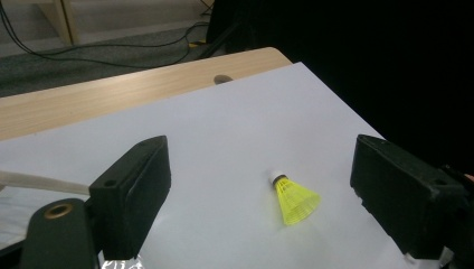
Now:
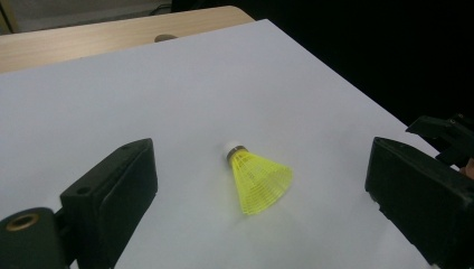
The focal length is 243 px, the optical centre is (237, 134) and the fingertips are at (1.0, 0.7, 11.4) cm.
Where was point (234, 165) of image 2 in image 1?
[278, 189]
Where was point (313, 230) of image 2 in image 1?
[332, 240]
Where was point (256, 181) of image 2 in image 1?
[294, 202]
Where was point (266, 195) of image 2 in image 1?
[299, 212]
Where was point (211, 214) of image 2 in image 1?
[261, 222]
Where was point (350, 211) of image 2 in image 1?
[359, 229]
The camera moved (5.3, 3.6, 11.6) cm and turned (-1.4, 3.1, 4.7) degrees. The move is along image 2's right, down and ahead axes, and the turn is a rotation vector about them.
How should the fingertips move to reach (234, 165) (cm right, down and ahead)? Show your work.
Same point in image 1: (278, 189)
Lens distortion: small
With the camera's turn undone = (278, 189) rotated by (1.4, -3.1, -4.7) degrees = (268, 179)
Parallax in x = 268 - 234 = 34 px
Pixels from centre = 268 - 237 = 31 px
Depth = (focal length × move right - pixels from centre × move ahead) / parallax = (243 × 5.3 - 31 × 11.6) / 34 = (1287.9 - 359.6) / 34 = 928.3 / 34 = 27.3 cm
Right of the camera = (x - centre x) × depth / focal length = (234 - 237) × 27.3 / 243 = -0.3 cm
Down from the camera = (y - centre y) × depth / focal length = (165 - 134) × 27.3 / 243 = 3.5 cm
Offset = (right, down, depth) - fingertips = (-0.3, 3.5, 27.3) - (1.0, 0.7, 11.4) = (-1.3, 2.8, 15.9) cm
Between the fingers? no
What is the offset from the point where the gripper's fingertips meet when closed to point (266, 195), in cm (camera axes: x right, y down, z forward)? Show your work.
Same point in image 1: (299, 212)
Lens distortion: small
With the camera's turn undone = (299, 212) rotated by (1.4, -3.1, -4.7) degrees = (291, 200)
Parallax in x = 291 - 266 = 25 px
Pixels from centre = 291 - 237 = 54 px
Depth = (focal length × move right - pixels from centre × move ahead) / parallax = (243 × 5.3 - 54 × 11.6) / 25 = (1287.9 - 626.4) / 25 = 661.5 / 25 = 26.5 cm
Right of the camera = (x - centre x) × depth / focal length = (266 - 237) × 26.5 / 243 = 3.2 cm
Down from the camera = (y - centre y) × depth / focal length = (195 - 134) × 26.5 / 243 = 6.7 cm
Offset = (right, down, depth) - fingertips = (3.2, 6.7, 26.5) - (1.0, 0.7, 11.4) = (2.2, 6.0, 15.1) cm
Between the fingers? no
